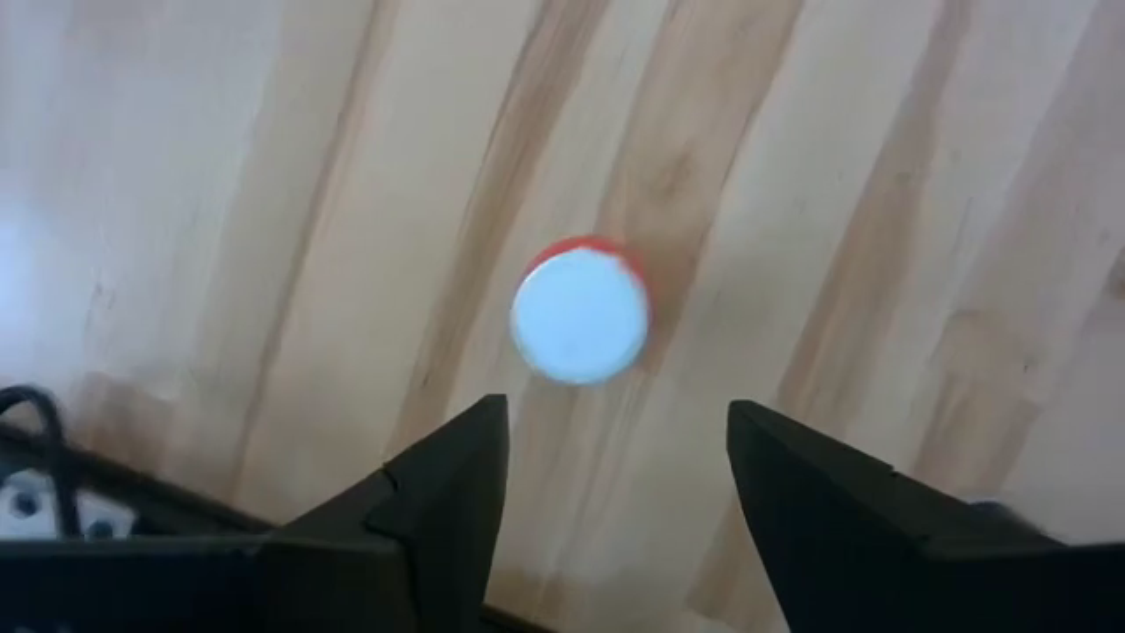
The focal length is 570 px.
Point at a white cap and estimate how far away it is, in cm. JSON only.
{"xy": [580, 306], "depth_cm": 11.2}
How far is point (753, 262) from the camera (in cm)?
20.3
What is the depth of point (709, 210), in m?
0.201
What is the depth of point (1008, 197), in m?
0.194
